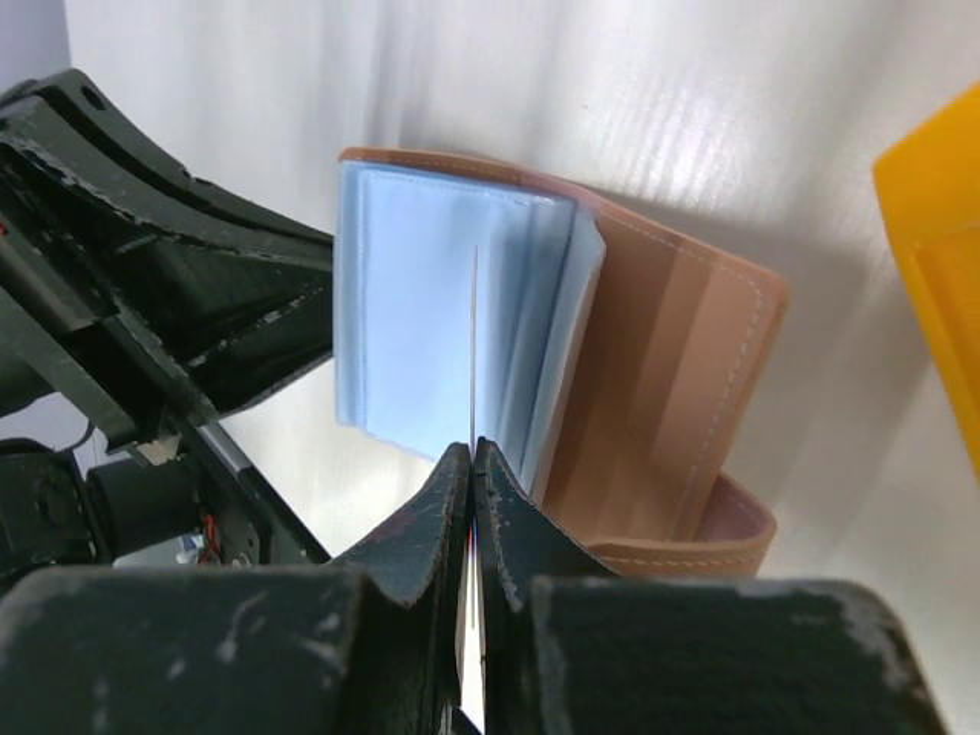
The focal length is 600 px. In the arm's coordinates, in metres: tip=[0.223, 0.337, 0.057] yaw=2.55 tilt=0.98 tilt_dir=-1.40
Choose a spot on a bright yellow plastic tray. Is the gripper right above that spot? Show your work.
Bright yellow plastic tray: pixel (927, 179)
Where the gripper would land: (556, 426)
Gap right in the image ≈ 0.084 m
Gap up in the image ≈ 0.061 m
Image right, in the arm's axes = (cos(yaw), sin(yaw)) = (cos(2.55), sin(2.55)) = (-0.830, 0.558)
Image up, in the arm's axes = (-sin(yaw), cos(yaw)) = (-0.558, -0.830)
Move = gap right · image right + gap up · image up = 0.084 · (-0.830, 0.558) + 0.061 · (-0.558, -0.830) = (-0.104, -0.004) m
Target = tip + move = (0.223, 0.337) + (-0.104, -0.004) = (0.119, 0.333) m
Length of the move = √((-0.104)² + (-0.004)²) = 0.104 m
Lined up (within 0.02 m)? 0.104 ≥ 0.02, so no
